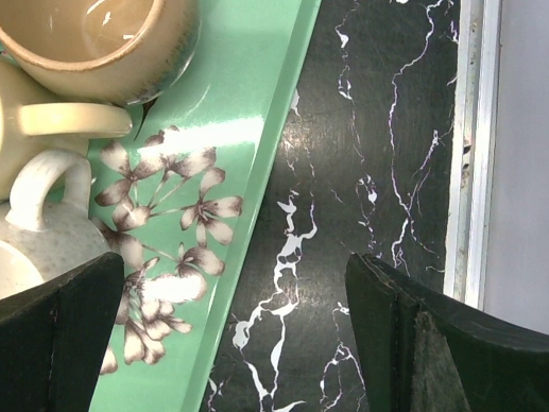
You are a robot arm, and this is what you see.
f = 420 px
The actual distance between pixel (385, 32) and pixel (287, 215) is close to 5.3 inches.
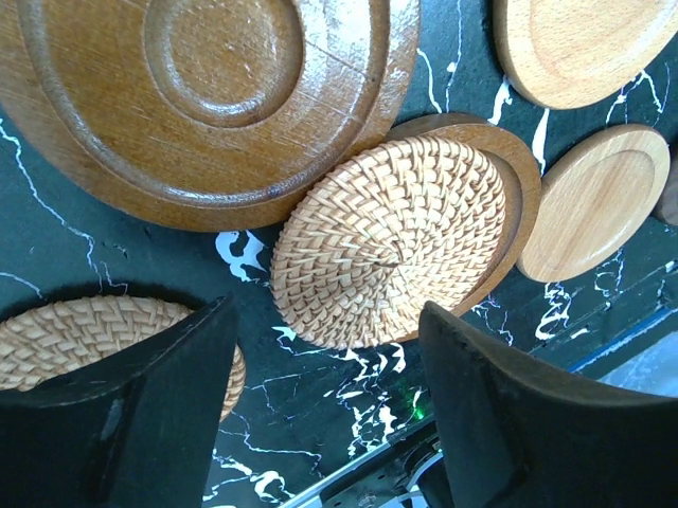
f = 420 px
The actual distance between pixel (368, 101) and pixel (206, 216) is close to 2.4 inches.
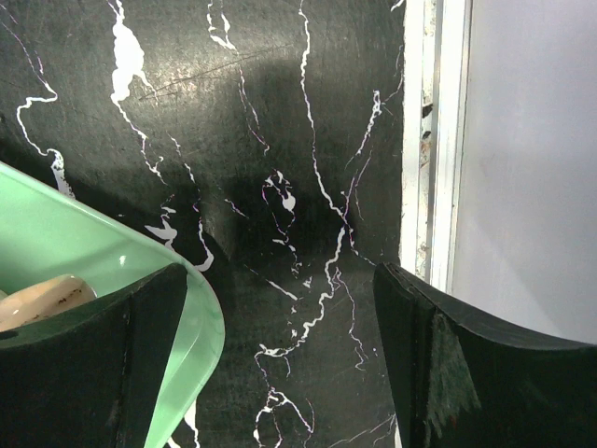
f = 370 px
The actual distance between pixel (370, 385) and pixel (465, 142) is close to 5.6 inches.
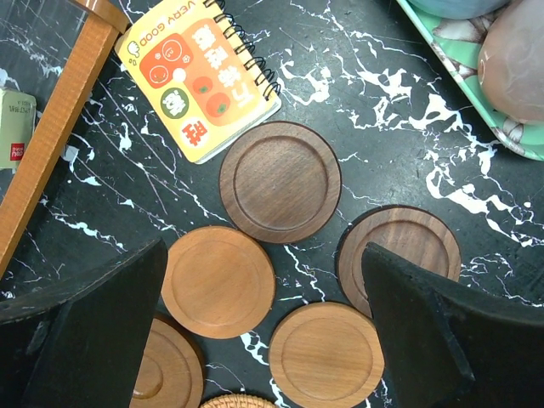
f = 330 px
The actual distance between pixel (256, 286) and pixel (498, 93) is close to 8.1 inches.
